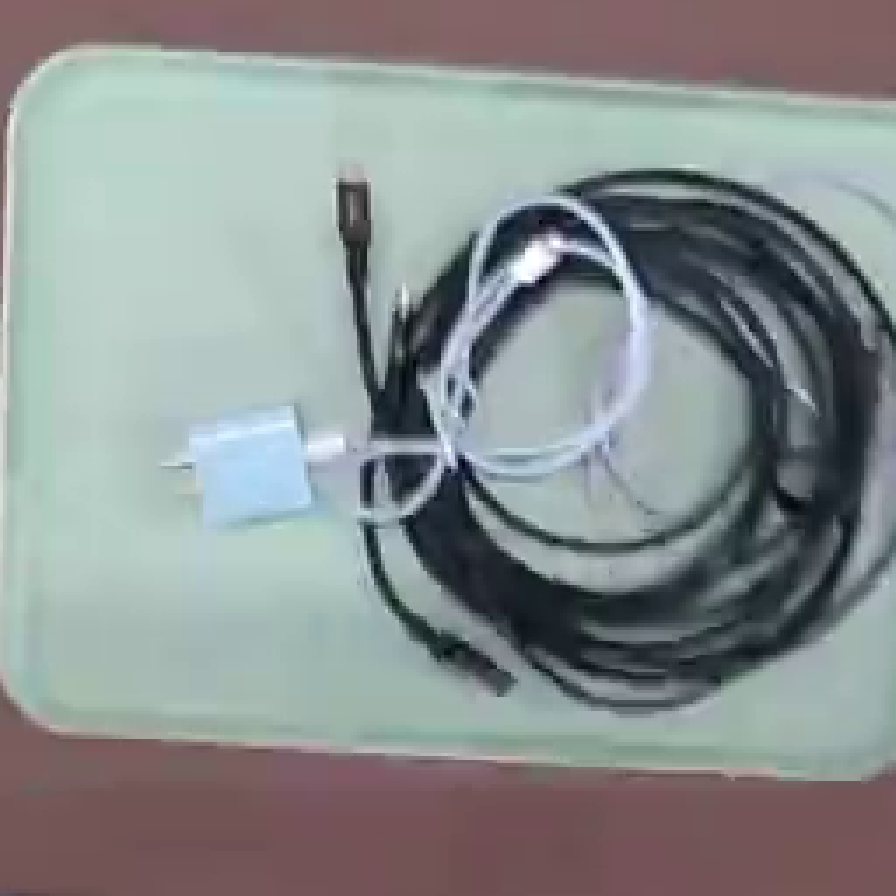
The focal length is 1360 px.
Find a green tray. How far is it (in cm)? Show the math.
Location: (194, 652)
Edges: (459, 757), (504, 76)
Size in the image = sqrt((504 - 459)^2 + (757 - 76)^2) = 682 px
Real size: about 27.0 cm
Distance from the camera = focal length * real size / size in the image = 1360 * 27.0 / 682 = 53.8 cm
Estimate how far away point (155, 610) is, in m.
0.549
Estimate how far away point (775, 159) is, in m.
0.528
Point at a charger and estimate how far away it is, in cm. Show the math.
Location: (253, 463)
Edges: (194, 478), (348, 445)
Size in the image = sqrt((348 - 194)^2 + (478 - 445)^2) = 157 px
Real size: about 6.3 cm
Distance from the camera = focal length * real size / size in the image = 1360 * 6.3 / 157 = 54.6 cm
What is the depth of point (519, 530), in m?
0.544
